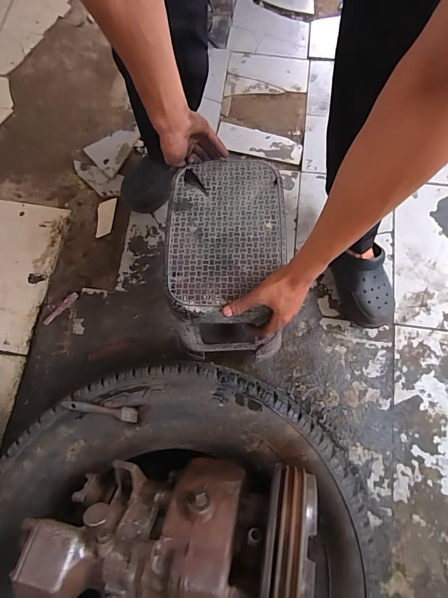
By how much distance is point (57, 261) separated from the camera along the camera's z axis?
0.881 m

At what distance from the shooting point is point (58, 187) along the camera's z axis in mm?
936

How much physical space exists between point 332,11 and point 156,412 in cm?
129.6

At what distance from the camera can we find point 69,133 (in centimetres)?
97.4

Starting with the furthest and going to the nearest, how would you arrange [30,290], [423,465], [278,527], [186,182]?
[30,290]
[423,465]
[186,182]
[278,527]

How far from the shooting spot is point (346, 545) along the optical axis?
564 mm

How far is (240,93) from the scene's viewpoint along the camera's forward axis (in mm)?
1011

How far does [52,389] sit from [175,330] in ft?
1.015

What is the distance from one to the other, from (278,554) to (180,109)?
1.985 ft

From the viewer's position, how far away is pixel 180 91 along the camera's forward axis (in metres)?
0.468

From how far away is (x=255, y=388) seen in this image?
24.74 inches

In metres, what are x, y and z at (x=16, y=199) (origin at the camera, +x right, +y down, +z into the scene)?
(-0.568, -0.273, 0.923)

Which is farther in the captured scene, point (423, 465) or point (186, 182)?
point (423, 465)

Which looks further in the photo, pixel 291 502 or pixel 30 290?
pixel 30 290

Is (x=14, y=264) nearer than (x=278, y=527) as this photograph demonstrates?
No

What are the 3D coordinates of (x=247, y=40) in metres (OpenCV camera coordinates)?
(0.073, -0.808, 1.055)

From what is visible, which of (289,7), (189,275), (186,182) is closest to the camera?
(189,275)

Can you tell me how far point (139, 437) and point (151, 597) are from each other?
227 mm

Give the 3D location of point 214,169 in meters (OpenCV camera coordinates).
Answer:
(-0.018, -0.229, 0.598)

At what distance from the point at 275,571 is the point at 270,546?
2.7 centimetres

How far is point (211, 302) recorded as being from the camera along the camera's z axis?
20.37 inches

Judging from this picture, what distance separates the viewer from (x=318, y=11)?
1075mm

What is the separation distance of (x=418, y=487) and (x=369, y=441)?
136 mm
